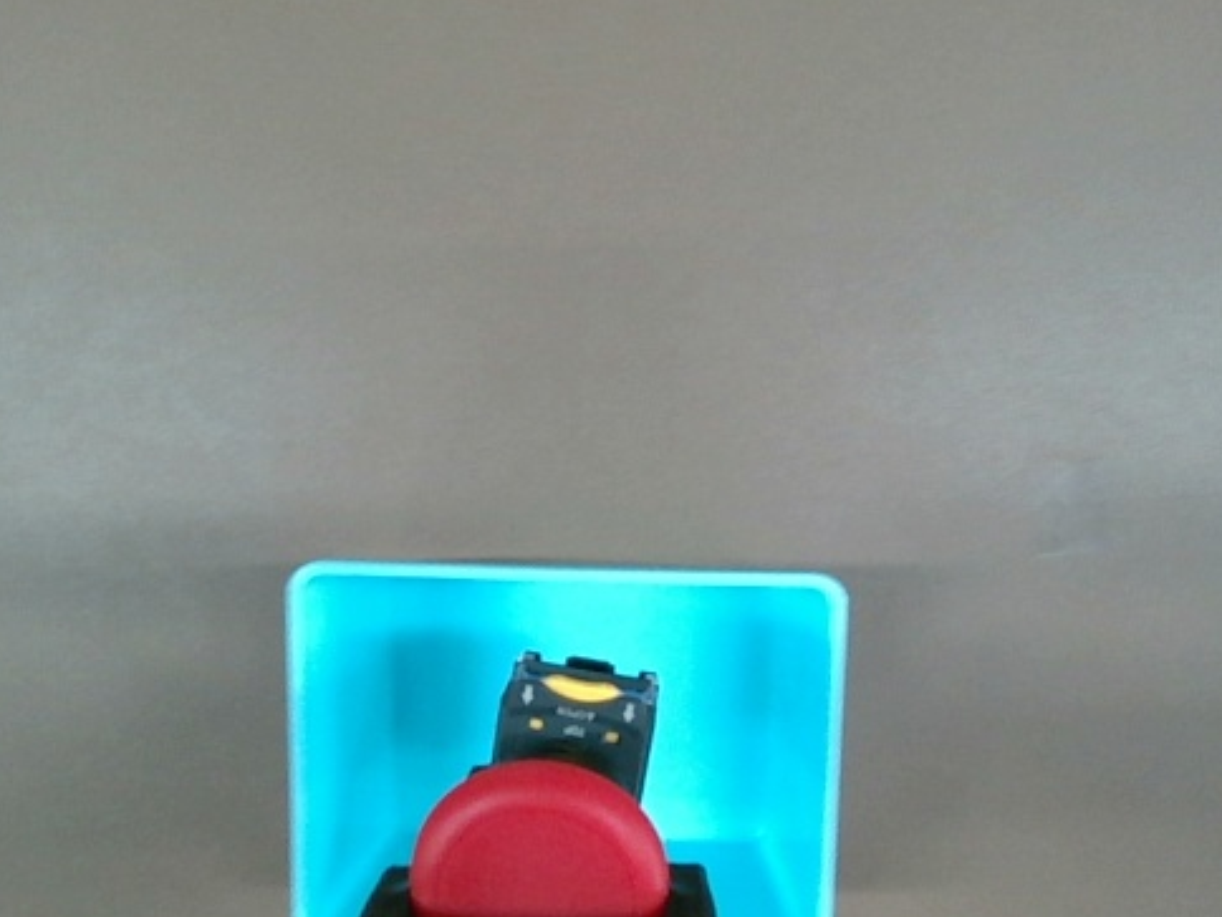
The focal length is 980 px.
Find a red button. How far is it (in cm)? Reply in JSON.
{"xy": [539, 867], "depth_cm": 13.9}
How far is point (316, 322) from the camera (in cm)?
31.4
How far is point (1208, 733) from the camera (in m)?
0.321
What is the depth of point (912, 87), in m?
0.303
